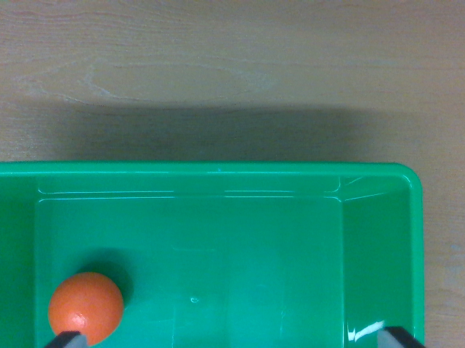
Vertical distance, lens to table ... 510 millimetres
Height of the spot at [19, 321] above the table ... 29 millimetres
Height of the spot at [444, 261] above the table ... 0 millimetres
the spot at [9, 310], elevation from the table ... 46 millimetres
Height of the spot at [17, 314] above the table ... 32 millimetres
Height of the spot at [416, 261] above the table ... 126 millimetres
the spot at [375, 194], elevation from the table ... 69 millimetres
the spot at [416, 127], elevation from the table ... 0 millimetres
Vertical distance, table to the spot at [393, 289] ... 97 millimetres
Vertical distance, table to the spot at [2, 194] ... 68 millimetres
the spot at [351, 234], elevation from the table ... 21 millimetres
